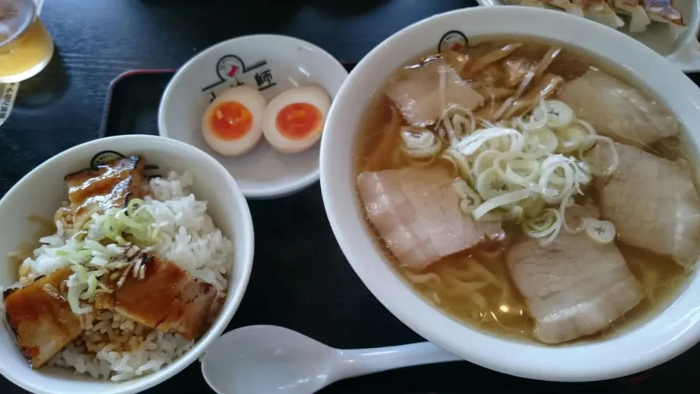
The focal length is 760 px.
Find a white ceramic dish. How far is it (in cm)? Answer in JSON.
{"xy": [253, 73], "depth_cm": 55.6}
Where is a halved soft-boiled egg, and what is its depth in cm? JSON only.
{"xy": [234, 120], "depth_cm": 53.5}
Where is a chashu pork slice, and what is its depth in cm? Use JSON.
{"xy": [420, 214], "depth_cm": 42.4}
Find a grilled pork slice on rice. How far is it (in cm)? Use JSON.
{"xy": [161, 296], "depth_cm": 40.2}
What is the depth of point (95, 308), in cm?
40.1
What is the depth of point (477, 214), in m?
0.422
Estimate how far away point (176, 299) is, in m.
0.404
